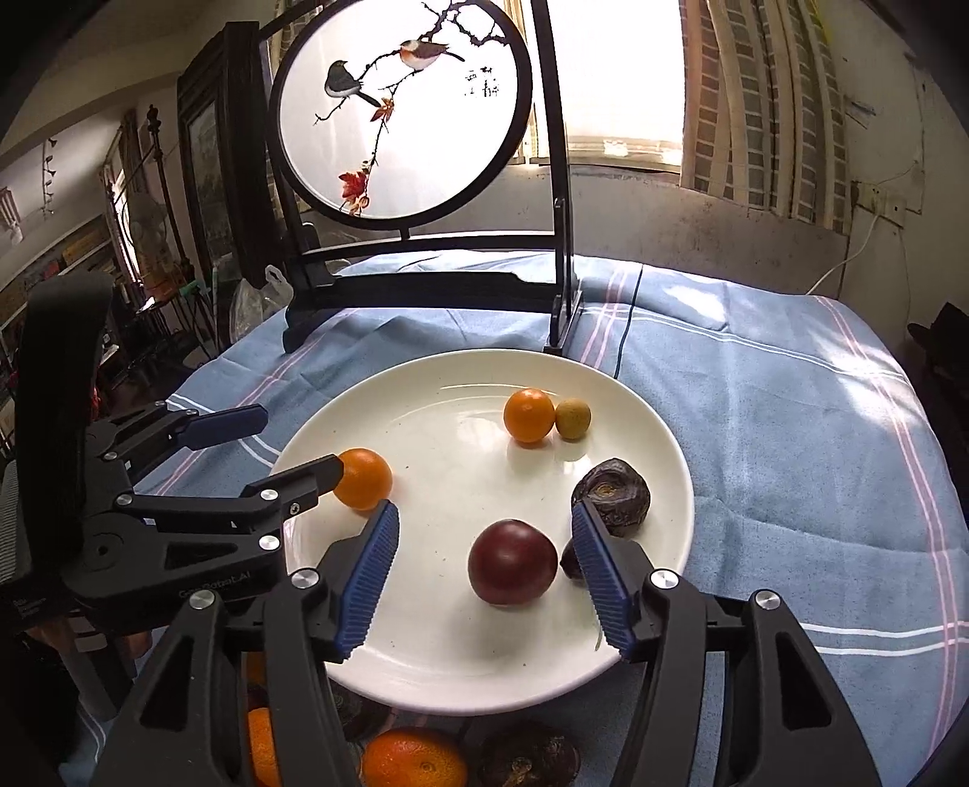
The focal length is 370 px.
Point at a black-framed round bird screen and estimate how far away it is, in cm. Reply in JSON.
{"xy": [400, 109], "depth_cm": 26.8}
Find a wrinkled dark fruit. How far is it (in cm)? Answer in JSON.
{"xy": [613, 495], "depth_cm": 18.4}
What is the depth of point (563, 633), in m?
0.148
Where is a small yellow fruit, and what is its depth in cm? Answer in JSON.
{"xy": [573, 418], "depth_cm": 24.0}
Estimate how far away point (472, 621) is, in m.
0.162
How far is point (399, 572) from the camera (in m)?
0.187
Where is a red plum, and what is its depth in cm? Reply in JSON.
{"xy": [512, 562], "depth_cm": 15.0}
